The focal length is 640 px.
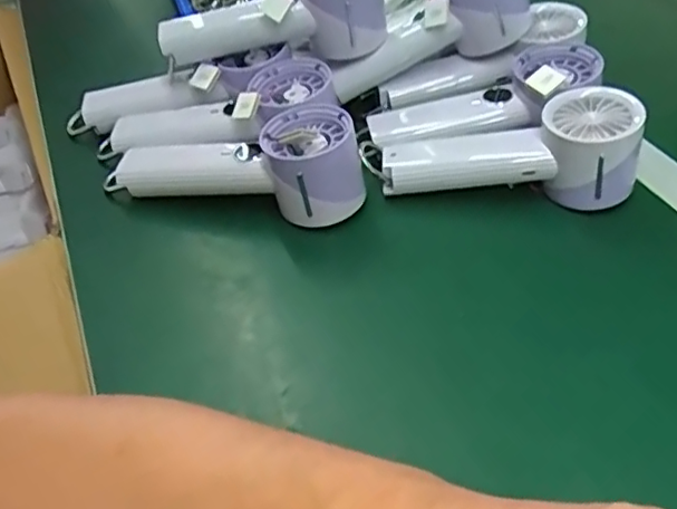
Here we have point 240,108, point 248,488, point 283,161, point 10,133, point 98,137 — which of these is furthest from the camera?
point 10,133

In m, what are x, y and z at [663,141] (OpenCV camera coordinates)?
(0.498, -0.174, 0.984)

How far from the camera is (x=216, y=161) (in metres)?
0.448

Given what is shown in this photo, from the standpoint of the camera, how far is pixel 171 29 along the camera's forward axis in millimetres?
486

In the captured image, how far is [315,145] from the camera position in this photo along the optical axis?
424 millimetres

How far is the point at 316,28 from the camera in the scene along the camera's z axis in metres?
0.495

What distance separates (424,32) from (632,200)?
0.651 feet

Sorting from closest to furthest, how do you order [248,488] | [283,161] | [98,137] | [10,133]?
[248,488] → [283,161] → [98,137] → [10,133]

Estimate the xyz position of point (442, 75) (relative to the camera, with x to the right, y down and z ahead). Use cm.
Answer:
(8.6, -14.8, 52.7)

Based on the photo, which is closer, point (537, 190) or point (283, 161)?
point (283, 161)

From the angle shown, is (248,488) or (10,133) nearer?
(248,488)

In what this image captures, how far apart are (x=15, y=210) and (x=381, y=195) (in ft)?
1.580

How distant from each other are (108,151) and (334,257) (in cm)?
20.7

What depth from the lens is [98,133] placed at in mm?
520

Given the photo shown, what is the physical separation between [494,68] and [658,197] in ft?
0.529

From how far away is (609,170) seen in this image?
41.3 centimetres

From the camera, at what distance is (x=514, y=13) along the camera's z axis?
48.9 cm

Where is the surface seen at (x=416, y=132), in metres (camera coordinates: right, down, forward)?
(0.058, -0.091, 0.478)

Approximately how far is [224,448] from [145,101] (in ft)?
1.104

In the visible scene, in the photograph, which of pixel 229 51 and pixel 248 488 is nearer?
pixel 248 488

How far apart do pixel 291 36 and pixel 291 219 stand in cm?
15.0

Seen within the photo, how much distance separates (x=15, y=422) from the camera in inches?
11.03

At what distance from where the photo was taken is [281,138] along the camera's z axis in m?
0.430
